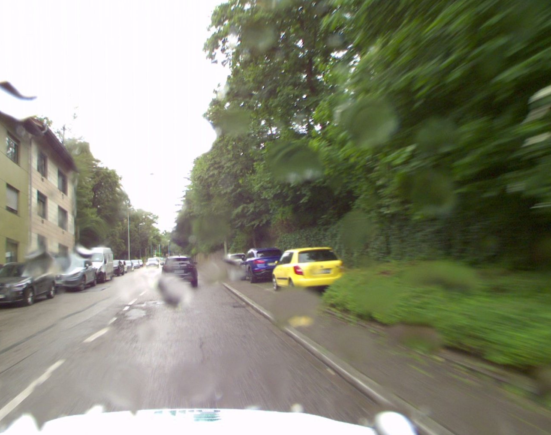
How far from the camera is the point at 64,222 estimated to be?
94.0ft

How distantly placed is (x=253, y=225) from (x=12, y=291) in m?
22.8

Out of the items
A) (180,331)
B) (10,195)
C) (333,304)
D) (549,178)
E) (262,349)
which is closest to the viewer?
(549,178)

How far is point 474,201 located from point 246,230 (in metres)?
27.4

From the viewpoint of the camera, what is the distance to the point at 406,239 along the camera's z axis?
1291 centimetres

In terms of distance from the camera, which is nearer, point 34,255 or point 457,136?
point 457,136

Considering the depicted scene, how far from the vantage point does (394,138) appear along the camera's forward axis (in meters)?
8.48

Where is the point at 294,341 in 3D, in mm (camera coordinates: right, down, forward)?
(262, 2089, 7204)

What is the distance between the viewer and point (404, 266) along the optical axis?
10.4 m

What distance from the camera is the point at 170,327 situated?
849 centimetres

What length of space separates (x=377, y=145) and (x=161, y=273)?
43.2ft

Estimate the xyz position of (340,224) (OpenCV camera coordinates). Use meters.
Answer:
(2.43, 0.34, 18.22)

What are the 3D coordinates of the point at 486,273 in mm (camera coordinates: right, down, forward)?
(3452, 986, 8102)

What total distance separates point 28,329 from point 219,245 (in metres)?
47.6

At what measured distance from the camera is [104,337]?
23.6ft

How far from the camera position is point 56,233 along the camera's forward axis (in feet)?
85.7

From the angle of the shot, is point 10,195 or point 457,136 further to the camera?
point 10,195

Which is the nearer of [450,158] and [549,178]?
[549,178]

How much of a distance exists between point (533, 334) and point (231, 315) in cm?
708

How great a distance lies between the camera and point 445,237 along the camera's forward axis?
11.0 metres

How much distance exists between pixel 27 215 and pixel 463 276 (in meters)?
21.5

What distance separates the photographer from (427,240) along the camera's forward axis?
38.3 feet

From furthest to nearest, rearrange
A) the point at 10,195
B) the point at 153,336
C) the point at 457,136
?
the point at 10,195 > the point at 153,336 > the point at 457,136
